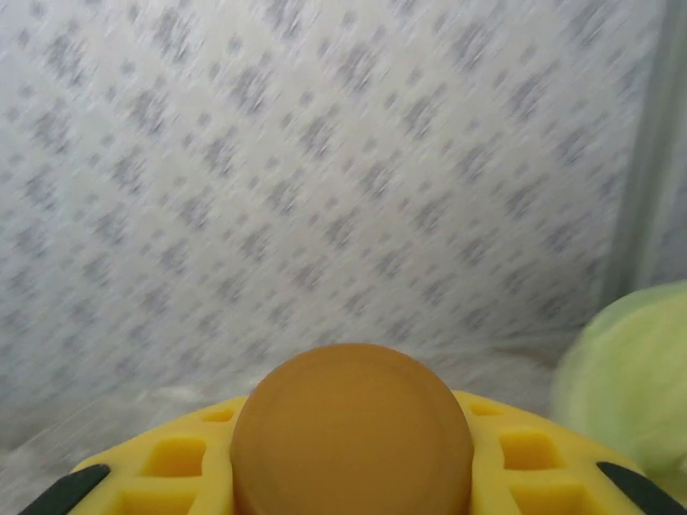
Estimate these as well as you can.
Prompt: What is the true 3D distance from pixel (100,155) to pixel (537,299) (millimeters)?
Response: My estimate is 616 millimeters.

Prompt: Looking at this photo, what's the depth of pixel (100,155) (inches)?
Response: Roughly 19.0 inches from the viewpoint.

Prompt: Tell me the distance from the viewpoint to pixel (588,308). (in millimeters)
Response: 634 millimeters.

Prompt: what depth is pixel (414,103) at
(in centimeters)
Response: Around 45.3 centimeters.

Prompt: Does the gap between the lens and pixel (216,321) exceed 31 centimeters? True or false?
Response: True

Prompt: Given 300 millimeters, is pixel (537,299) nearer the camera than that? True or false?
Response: False

